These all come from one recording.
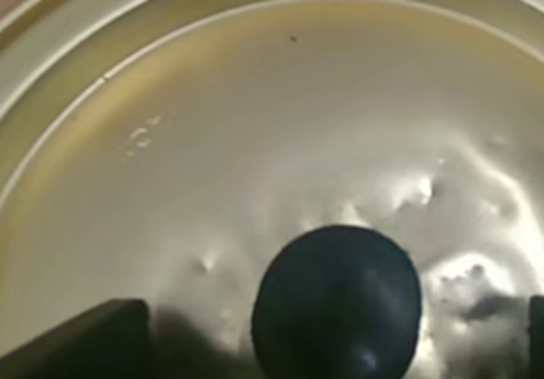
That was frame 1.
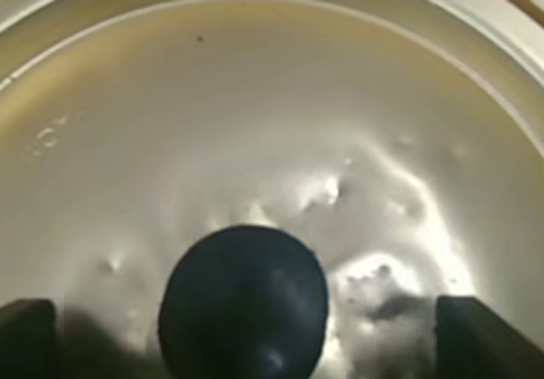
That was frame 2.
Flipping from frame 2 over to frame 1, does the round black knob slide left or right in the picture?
right

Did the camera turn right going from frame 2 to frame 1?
no

